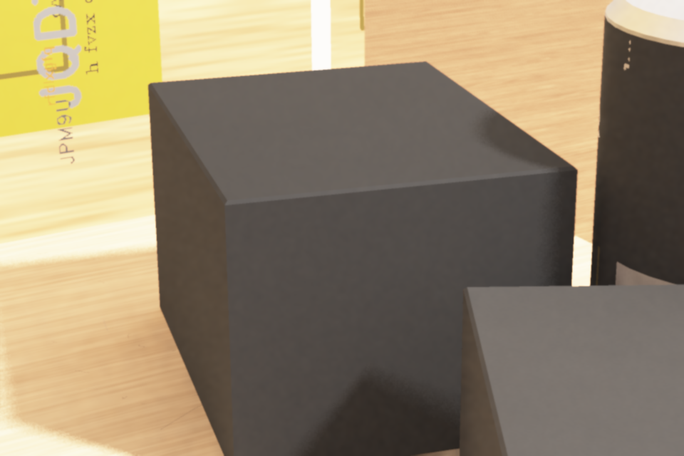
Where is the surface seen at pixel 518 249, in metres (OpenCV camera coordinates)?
(0.043, 0.005, 0.359)

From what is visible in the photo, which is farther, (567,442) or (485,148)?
(485,148)

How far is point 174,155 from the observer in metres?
0.397

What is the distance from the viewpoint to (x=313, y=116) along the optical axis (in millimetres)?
398

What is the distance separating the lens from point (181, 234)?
0.401 metres

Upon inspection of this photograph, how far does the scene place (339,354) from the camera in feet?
1.165

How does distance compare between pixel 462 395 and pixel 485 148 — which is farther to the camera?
pixel 485 148

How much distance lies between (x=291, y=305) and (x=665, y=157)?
93 mm

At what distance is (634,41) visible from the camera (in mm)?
342

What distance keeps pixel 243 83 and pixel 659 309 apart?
157 mm

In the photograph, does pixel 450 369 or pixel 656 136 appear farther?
pixel 450 369

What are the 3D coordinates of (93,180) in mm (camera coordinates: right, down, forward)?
(-100, -19, 600)

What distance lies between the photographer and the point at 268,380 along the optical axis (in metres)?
0.352

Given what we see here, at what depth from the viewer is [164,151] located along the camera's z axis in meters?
0.414

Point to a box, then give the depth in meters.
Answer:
(342, 249), 0.346 meters

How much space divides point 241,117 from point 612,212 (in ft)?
0.337

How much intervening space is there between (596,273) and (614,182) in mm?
28

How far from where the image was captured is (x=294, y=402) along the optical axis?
356 millimetres
